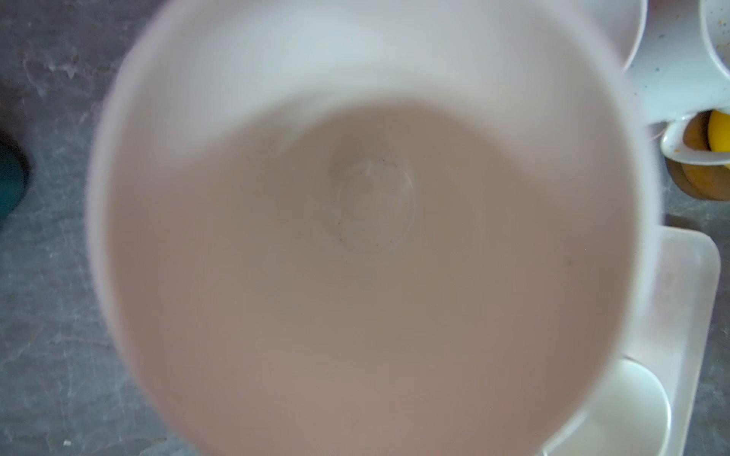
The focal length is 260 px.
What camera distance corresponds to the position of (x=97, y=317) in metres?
0.212

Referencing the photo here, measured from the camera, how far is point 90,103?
0.201 metres

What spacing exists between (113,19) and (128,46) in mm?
21

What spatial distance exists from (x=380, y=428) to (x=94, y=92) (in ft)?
0.963

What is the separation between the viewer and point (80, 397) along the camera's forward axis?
215 mm

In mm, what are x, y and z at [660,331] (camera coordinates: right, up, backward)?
(300, -99, -257)

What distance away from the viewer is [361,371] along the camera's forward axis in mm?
69

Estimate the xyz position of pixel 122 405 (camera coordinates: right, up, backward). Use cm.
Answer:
(-20.5, -14.4, -21.9)

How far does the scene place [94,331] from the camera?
0.213 meters

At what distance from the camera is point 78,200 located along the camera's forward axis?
0.205 m

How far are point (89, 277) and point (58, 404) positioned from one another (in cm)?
10.5

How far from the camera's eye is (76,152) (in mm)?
203

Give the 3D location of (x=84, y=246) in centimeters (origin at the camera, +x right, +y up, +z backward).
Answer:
(-22.6, -1.5, -20.8)

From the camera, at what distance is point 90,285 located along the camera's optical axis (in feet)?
0.690

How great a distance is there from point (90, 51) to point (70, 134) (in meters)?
0.063

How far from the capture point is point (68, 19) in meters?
0.196
